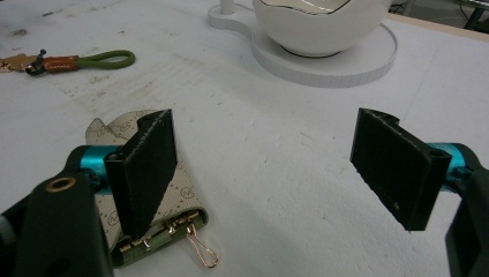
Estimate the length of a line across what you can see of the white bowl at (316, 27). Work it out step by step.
True size ≈ 10.5 cm
Opposite edges: (262, 28), (374, 28)
Apparent size = 374 - 262 = 112 px
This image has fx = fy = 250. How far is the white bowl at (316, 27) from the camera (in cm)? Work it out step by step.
Depth = focal length × true size / apparent size = 250 × 10.5 / 112 = 23.4 cm
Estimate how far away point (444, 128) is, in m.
0.21
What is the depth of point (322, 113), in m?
0.23
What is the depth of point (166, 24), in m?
0.36
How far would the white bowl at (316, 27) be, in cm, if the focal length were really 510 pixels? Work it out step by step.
Depth = focal length × true size / apparent size = 510 × 10.5 / 112 = 47.8 cm
